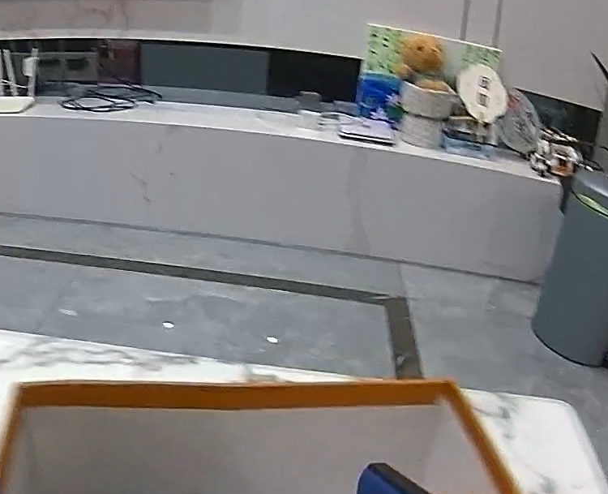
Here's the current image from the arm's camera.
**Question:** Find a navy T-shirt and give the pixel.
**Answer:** I'd need a view that shows the navy T-shirt, and this one doesn't.

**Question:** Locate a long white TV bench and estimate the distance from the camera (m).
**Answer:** <108, 159>, 1.55m

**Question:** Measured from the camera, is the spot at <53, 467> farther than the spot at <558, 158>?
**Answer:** no

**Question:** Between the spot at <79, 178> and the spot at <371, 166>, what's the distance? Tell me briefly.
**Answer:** Roughly 0.78m.

